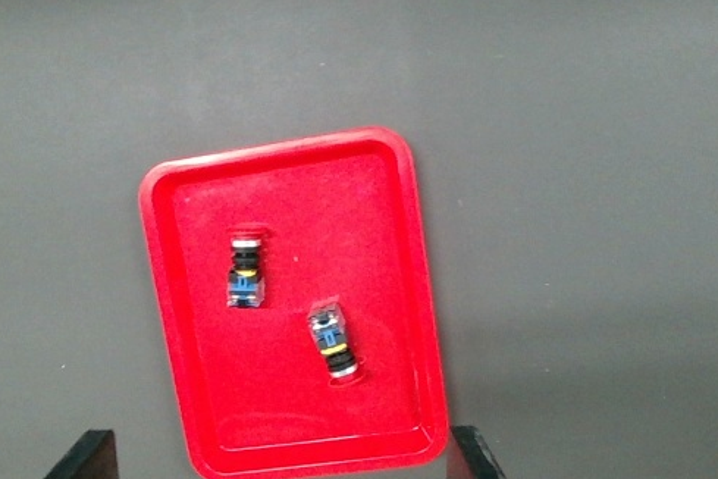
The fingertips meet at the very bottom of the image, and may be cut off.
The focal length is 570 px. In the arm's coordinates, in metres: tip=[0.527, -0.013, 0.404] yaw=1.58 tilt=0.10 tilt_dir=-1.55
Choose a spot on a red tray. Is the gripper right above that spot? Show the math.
Red tray: pixel (287, 185)
Going straight down, the gripper lands at: (350, 275)
Gap right in the image ≈ -0.062 m
Gap up in the image ≈ 0.091 m
Image right, in the arm's axes = (cos(yaw), sin(yaw)) = (cos(1.58), sin(1.58)) = (-0.009, 1.000)
Image up, in the arm's axes = (-sin(yaw), cos(yaw)) = (-1.000, -0.009)
Move = gap right × image right + gap up × image up = -0.062 × (-0.009, 1.000) + 0.091 × (-1.000, -0.009) = (-0.090, -0.063) m
Target = tip + move = (0.527, -0.013) + (-0.090, -0.063) = (0.437, -0.076) m
Distance to move = √((-0.090)² + (-0.063)²) = 0.110 m
Lined up (within 0.02 m)? 0.110 ≥ 0.02, so no
